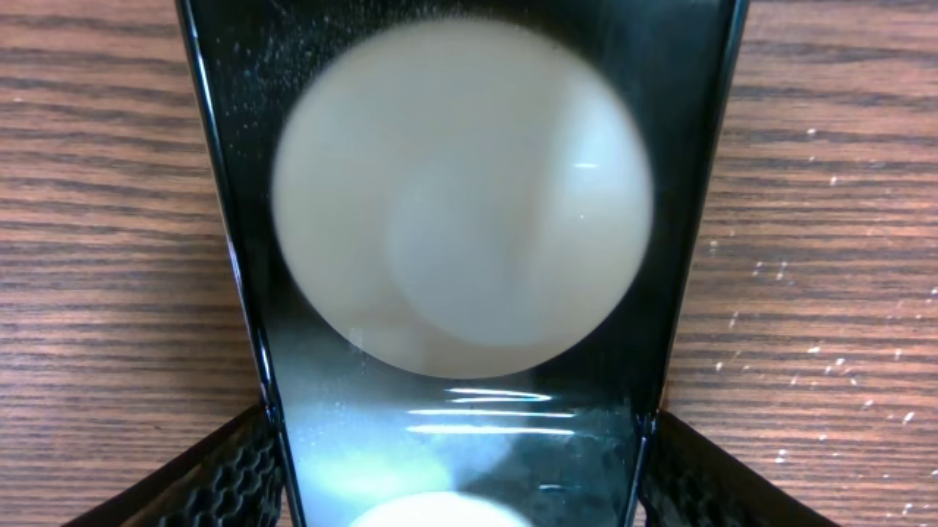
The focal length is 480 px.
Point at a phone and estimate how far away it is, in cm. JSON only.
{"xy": [513, 441], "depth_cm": 9.2}
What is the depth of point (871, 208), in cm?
7.7
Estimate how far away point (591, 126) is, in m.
0.069
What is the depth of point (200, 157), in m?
0.076
